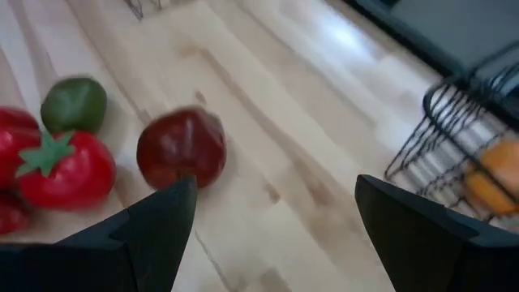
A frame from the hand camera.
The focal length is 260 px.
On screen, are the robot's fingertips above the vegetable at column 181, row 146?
No.
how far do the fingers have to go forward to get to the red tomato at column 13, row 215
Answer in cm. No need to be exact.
8 cm.
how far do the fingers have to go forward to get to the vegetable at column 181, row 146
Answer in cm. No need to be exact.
10 cm.
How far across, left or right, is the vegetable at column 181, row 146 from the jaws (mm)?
Left: 71 mm.
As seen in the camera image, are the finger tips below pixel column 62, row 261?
No.
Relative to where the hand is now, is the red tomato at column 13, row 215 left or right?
Left.
